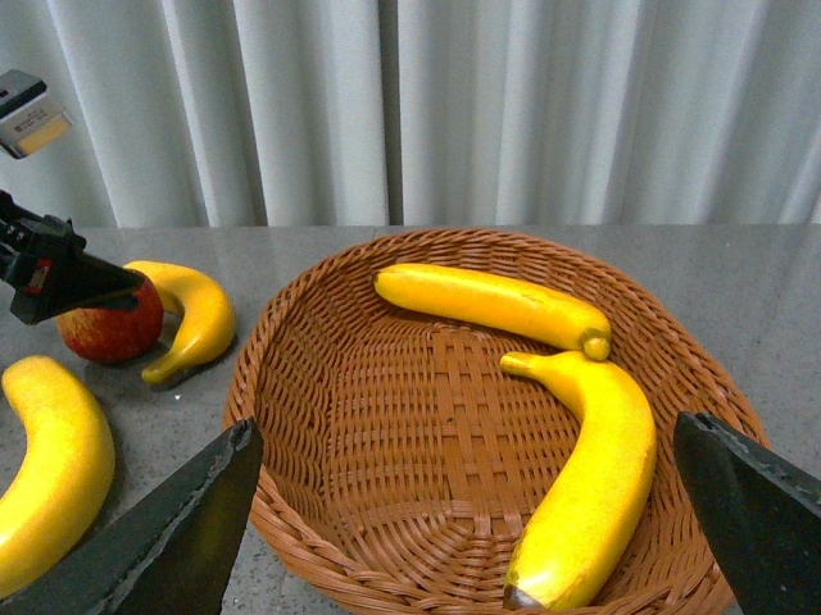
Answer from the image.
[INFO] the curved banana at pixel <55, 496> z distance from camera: 23.8 centimeters
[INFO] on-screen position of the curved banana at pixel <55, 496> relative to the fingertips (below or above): below
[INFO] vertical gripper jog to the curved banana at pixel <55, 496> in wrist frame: down: 12.4 centimeters
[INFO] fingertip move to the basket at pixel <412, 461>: left: 0.8 centimeters, down: 14.5 centimeters, forward: 13.0 centimeters
